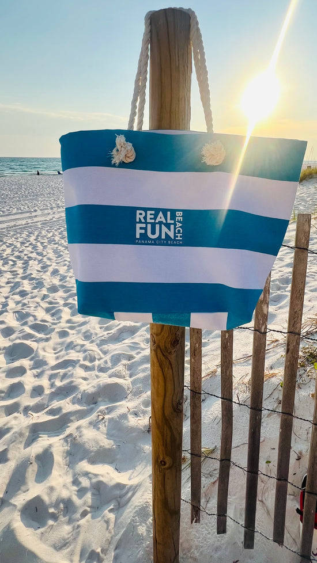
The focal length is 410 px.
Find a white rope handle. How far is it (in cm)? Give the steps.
Pixel: (143, 72)
Edge pixels: (140, 130), (196, 16)
Size in pixels = √((196 − 140)² + (130 − 16)²) = 127 px
Real size ≈ 27.1 cm
Depth = focal length × real size ÷ size in pixels = 410 × 27.1 ÷ 127 = 87.5 cm
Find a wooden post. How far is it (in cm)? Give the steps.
Pixel: (291, 372)
Edge pixels: (278, 542), (303, 215)
Size in pixels = √((303 − 278)² + (542 − 215)²) = 328 px
Real size ≈ 90.9 cm
Depth = focal length × real size ÷ size in pixels = 410 × 90.9 ÷ 328 = 113.6 cm
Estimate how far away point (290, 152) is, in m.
0.839
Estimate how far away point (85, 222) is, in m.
0.854
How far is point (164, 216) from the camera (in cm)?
84.0
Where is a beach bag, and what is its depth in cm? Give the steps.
Pixel: (176, 215)
Edge pixels: (136, 319), (194, 12)
Size in pixels = √((194 − 136)² + (319 − 12)²) = 312 px
Real size ≈ 65.6 cm
Depth = focal length × real size ÷ size in pixels = 410 × 65.6 ÷ 312 = 86.2 cm
